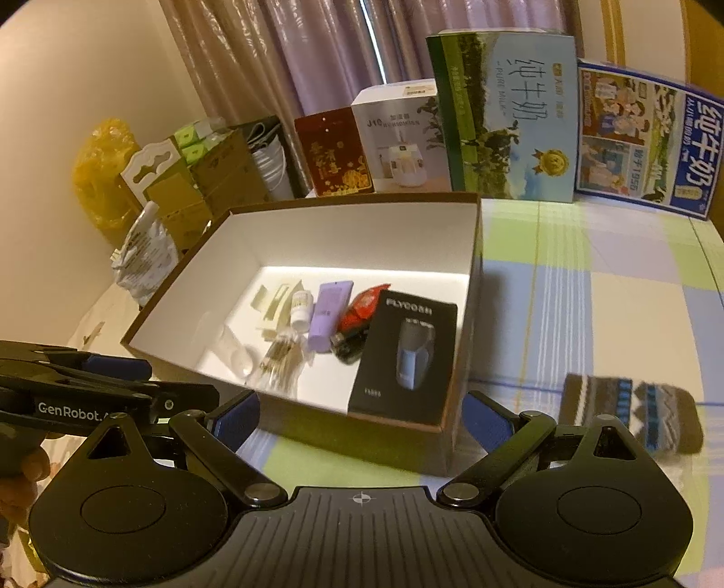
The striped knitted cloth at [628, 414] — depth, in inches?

Roughly 7.9 in.

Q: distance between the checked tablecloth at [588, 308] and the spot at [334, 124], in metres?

Around 0.452 m.

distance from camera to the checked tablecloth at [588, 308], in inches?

Around 12.5 in.

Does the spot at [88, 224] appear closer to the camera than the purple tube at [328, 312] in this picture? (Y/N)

N

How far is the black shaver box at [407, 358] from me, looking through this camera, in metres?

I'd estimate 0.278 m.

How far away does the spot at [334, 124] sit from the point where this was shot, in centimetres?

Around 48.5 cm.

